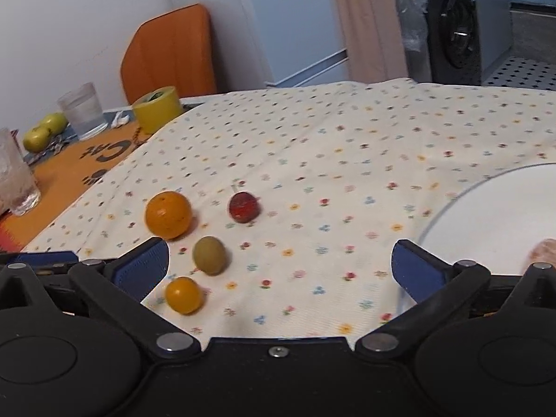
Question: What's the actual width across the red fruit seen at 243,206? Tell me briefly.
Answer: Best guess: 25 millimetres.

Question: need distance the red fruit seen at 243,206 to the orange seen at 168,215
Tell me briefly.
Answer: Somewhere around 64 millimetres.

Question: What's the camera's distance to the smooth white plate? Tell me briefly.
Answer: Estimated at 182 millimetres.

